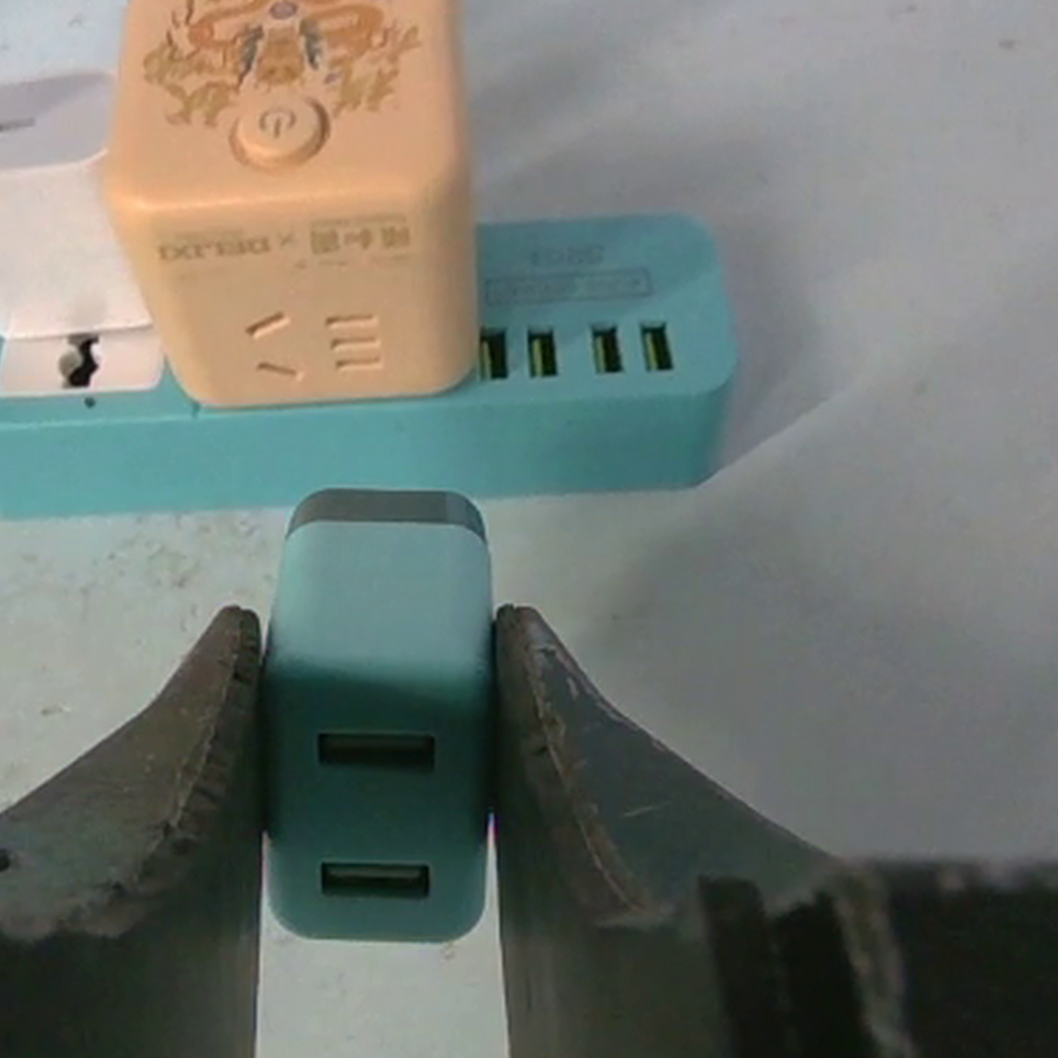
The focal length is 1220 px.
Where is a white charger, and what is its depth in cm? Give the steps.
Position in the image: (4, 142)
Opposite edges: (0, 85), (39, 336)
Span in the image = √((39 − 0)² + (336 − 85)²) = 254 px
Actual span ≈ 4.7 cm
Depth = focal length × actual span / span in the image = 1220 × 4.7 / 254 = 22.6 cm
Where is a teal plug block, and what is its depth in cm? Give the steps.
Position in the image: (379, 622)
Opposite edges: (376, 492), (376, 938)
Span in the image = 938 − 492 = 446 px
Actual span ≈ 5.3 cm
Depth = focal length × actual span / span in the image = 1220 × 5.3 / 446 = 14.5 cm
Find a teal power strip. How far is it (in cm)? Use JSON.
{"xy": [588, 410], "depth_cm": 22.8}
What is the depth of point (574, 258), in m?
0.246
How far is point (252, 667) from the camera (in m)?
0.126
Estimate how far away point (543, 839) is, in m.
0.080
